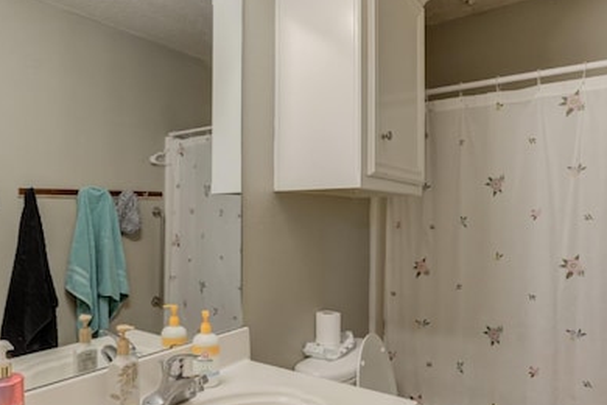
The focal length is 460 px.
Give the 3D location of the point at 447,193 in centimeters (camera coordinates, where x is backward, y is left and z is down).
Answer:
(-216, -61, -3)

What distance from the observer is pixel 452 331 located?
82.8 inches

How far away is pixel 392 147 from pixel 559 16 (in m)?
1.32

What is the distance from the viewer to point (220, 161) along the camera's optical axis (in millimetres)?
1299

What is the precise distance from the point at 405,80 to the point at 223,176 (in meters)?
0.70

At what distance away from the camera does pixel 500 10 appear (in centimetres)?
243

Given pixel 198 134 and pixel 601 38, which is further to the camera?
pixel 601 38

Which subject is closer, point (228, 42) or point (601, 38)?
point (228, 42)

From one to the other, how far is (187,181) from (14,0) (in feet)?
1.77

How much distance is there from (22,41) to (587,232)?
1.96 meters

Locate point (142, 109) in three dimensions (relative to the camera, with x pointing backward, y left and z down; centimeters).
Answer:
(-109, 39, -22)

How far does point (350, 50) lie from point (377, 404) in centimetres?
92

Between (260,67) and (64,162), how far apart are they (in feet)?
2.29

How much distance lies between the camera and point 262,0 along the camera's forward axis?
4.69 ft

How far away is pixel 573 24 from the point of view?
2275 millimetres

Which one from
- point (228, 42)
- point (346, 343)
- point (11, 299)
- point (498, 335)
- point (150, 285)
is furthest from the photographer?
point (498, 335)

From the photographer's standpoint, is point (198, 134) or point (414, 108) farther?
point (414, 108)

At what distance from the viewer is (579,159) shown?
6.36ft

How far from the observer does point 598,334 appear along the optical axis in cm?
187

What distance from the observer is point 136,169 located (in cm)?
106

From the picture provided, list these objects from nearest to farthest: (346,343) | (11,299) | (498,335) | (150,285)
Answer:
(11,299), (150,285), (346,343), (498,335)

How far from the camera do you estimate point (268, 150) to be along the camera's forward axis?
4.70ft

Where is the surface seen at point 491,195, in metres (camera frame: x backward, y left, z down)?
(-2.08, -0.76, -0.02)
